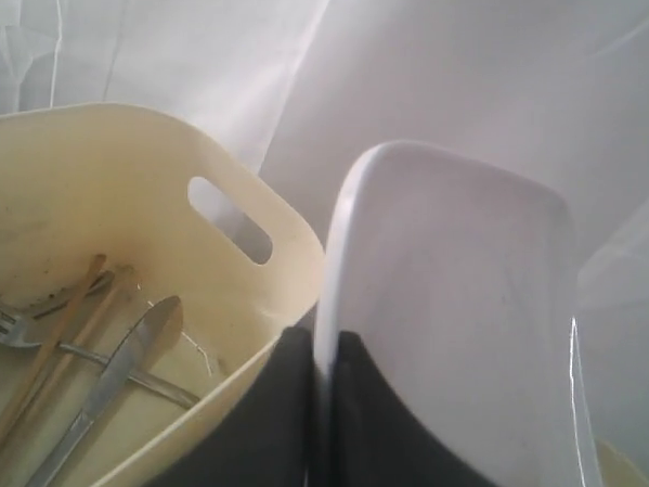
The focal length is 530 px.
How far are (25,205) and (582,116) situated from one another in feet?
1.090

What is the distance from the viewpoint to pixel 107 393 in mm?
332

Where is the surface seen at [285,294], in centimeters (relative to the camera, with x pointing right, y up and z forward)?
(-2.3, -3.0, 32.0)

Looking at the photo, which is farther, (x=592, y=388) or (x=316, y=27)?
(x=592, y=388)

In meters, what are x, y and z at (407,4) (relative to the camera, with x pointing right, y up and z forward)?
(0.051, 0.146, 0.325)

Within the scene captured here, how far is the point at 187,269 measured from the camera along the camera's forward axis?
378 millimetres

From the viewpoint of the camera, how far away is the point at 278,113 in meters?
0.395

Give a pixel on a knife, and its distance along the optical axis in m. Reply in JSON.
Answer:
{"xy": [115, 372], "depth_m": 0.343}

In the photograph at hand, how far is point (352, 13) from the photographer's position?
341 millimetres

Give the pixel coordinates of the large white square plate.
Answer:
(467, 315)

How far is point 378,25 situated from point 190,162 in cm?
15.0

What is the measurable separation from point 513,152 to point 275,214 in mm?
158

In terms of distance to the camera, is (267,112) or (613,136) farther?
(267,112)

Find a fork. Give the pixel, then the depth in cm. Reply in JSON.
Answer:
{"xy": [12, 328], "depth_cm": 32.8}

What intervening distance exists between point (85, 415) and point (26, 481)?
4.4cm

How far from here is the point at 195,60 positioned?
0.400m

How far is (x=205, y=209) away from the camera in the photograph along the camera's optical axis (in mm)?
381

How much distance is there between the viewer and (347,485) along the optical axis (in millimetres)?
66

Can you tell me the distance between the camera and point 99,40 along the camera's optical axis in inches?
16.62

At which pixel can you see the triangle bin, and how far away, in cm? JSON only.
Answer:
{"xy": [143, 183], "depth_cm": 36.2}

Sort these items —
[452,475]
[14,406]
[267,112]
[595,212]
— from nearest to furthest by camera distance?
[452,475], [14,406], [595,212], [267,112]
